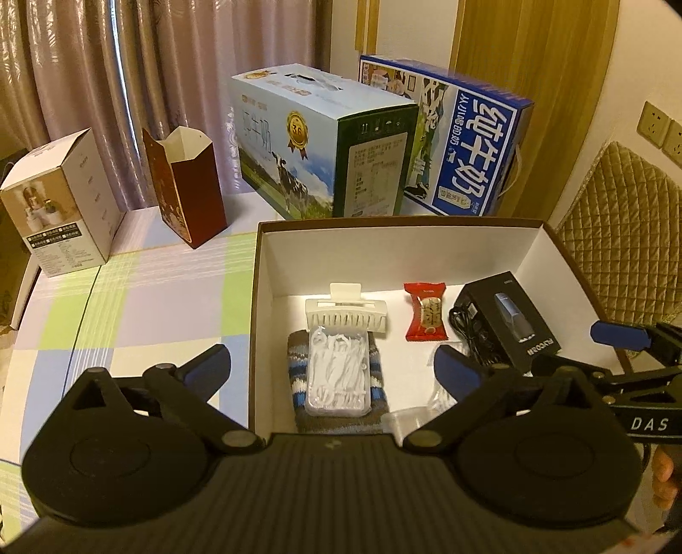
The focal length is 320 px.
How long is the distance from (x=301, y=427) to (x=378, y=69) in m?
0.51

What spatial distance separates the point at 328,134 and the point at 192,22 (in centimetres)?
104.5

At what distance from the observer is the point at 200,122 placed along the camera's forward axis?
1107 mm

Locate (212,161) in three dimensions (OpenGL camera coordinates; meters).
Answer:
(-0.158, 0.143, -0.378)

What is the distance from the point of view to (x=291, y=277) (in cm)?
35.6

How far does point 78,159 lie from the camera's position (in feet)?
1.03

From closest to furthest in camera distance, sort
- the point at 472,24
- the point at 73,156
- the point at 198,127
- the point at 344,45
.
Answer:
1. the point at 73,156
2. the point at 472,24
3. the point at 344,45
4. the point at 198,127

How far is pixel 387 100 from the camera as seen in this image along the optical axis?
0.33 meters

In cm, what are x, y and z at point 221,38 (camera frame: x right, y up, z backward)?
(-40.3, 83.4, -86.6)

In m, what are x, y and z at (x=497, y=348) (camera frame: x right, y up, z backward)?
(0.176, -0.083, -0.303)

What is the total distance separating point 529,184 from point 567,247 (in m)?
0.20

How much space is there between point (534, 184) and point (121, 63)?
142.3 cm

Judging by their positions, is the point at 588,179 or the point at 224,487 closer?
the point at 224,487

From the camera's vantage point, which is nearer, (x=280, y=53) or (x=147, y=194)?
(x=280, y=53)

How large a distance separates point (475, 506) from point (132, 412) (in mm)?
77

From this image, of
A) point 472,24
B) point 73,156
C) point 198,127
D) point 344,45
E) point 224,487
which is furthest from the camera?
point 198,127

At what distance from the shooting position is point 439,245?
0.34m

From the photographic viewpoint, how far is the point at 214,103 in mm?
1060

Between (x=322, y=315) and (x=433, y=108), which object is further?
(x=433, y=108)

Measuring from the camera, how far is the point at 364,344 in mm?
302

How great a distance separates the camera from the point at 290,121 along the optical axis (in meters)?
0.34

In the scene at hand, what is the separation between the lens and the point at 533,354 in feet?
0.94

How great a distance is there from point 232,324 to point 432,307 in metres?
0.23
